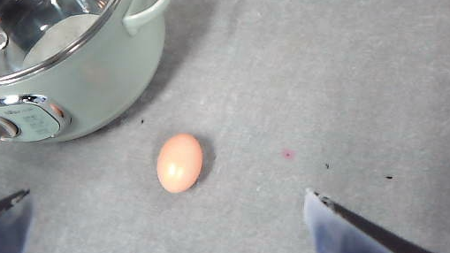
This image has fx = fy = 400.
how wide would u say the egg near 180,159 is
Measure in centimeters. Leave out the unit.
4.2
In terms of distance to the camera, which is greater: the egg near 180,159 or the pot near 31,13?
pot
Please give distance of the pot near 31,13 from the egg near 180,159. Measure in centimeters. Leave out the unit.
25.8
